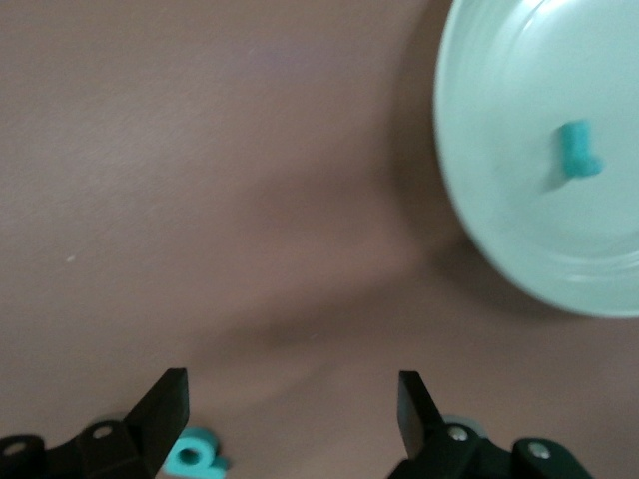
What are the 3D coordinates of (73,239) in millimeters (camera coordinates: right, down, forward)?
(-120, -1, 185)

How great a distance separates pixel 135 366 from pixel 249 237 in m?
0.092

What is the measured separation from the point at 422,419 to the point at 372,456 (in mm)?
124

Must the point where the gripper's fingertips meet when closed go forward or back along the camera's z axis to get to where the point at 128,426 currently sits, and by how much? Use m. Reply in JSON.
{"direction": "back", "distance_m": 0.051}

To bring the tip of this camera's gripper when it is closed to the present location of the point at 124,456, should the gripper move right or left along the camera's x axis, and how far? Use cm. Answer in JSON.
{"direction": "left", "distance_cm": 3.9}

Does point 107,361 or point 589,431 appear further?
point 589,431

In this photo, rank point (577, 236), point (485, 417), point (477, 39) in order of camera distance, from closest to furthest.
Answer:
point (477, 39) < point (577, 236) < point (485, 417)

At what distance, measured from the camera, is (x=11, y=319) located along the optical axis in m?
0.191

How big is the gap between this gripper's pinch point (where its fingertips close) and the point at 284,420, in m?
0.062

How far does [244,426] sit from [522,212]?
0.600ft

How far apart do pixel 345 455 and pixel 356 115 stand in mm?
184

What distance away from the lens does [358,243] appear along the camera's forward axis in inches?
7.59

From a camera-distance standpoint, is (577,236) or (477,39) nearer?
(477,39)

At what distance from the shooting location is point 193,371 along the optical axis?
0.664 ft

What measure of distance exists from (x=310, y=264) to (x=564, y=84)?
0.483ft

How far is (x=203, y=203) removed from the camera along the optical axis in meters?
0.185

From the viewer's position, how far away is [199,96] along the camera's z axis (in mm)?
175

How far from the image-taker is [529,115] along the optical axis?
179 millimetres

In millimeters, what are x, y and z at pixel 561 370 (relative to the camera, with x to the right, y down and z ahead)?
(134, 73, 214)

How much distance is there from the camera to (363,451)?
218mm

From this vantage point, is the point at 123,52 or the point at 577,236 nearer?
the point at 123,52

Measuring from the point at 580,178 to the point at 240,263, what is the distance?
0.172 metres

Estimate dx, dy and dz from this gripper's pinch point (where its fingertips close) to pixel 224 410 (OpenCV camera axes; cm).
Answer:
(-4.2, 3.2, 4.4)

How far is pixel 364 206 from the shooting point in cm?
18.9

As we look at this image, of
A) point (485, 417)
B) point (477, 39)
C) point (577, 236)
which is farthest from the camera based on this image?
point (485, 417)

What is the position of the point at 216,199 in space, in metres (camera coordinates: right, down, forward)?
(-0.051, -0.020, 0.185)

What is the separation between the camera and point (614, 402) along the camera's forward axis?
0.721ft
